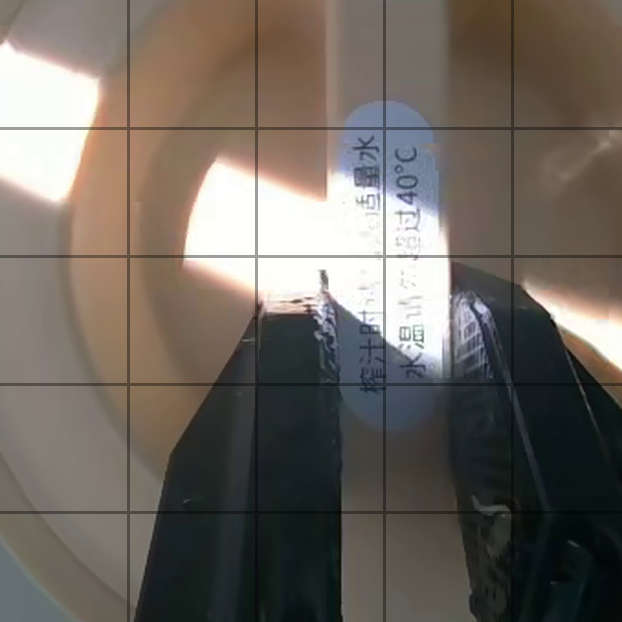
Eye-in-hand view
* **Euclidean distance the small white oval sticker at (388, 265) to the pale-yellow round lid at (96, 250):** 4 centimeters
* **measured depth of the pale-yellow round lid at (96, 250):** 11 centimeters
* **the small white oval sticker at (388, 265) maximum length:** 4 centimeters
